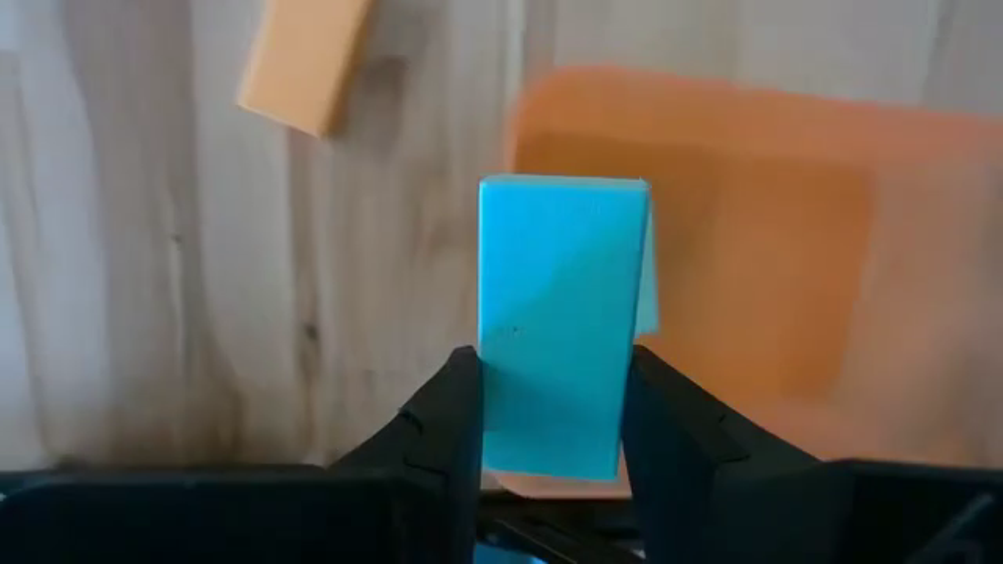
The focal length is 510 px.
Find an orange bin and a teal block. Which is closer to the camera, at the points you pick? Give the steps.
Orange bin: at (826, 198), depth: about 22.3 cm
Teal block: at (561, 224), depth: about 8.7 cm
Depths: 8.7 < 22.3
Closer: teal block
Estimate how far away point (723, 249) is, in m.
0.22
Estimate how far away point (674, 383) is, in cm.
8.8
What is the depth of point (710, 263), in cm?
22.2
